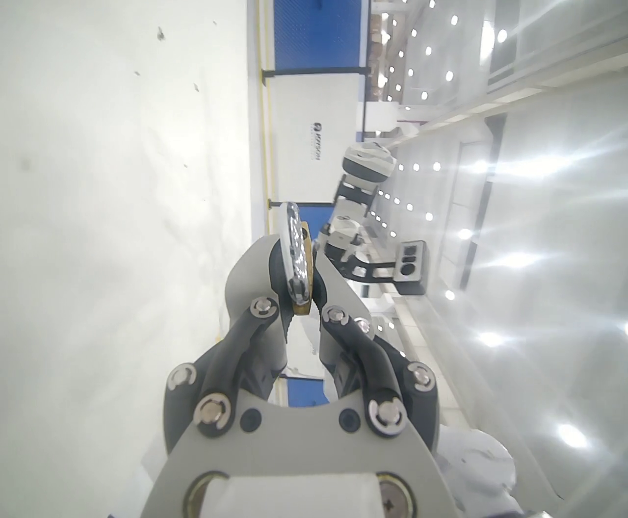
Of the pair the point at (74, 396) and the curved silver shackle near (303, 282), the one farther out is the point at (74, 396).
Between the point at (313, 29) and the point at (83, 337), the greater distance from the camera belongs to the point at (313, 29).
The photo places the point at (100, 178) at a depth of 163 mm.
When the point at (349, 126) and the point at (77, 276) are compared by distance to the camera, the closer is the point at (77, 276).
